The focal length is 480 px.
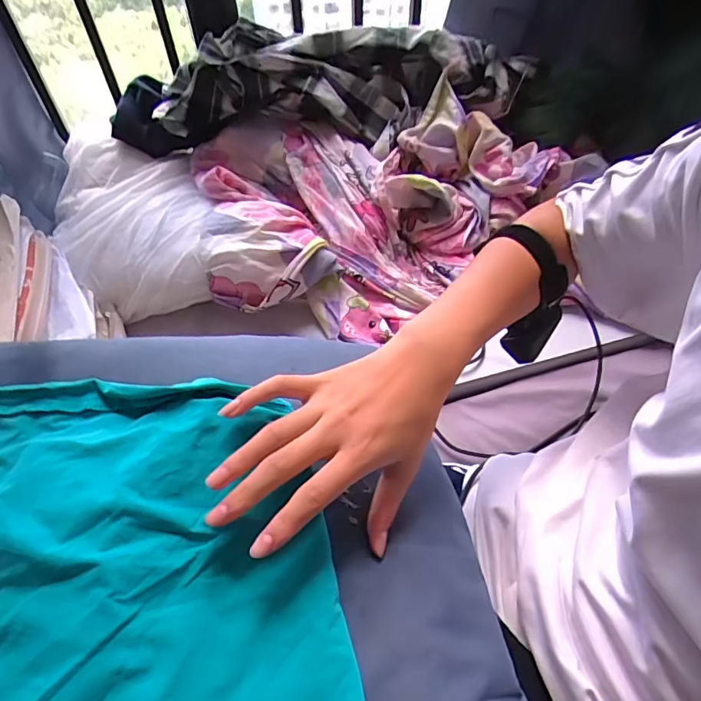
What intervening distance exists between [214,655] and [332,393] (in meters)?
0.174

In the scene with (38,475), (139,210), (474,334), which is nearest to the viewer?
(38,475)

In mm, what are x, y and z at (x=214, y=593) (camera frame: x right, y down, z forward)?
(-86, 153, 305)

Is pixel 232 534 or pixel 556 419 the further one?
pixel 556 419

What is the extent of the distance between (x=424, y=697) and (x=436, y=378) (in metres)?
0.199

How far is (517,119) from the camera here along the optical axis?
0.790 m

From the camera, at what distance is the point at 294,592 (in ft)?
1.011

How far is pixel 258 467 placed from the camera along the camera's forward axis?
306 millimetres

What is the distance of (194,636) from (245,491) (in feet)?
0.290

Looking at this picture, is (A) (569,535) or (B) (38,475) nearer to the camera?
(B) (38,475)

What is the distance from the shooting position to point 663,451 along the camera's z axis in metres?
0.275

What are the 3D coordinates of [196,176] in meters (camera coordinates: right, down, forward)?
(-0.237, -0.267, 0.745)

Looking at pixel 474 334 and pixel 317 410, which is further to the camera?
pixel 474 334

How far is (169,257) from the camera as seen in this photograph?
655 mm

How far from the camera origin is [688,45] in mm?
798

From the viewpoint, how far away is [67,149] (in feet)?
2.609

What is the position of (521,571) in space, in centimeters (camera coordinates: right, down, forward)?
(13.5, 17.4, 38.0)

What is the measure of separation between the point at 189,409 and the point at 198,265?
13.29 inches

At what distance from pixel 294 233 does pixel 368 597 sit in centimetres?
47.4

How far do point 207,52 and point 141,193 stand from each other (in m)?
0.223

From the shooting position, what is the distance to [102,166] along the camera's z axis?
2.439 ft

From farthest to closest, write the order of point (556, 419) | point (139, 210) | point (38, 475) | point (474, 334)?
point (139, 210) > point (556, 419) > point (474, 334) > point (38, 475)

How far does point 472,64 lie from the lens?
0.739m
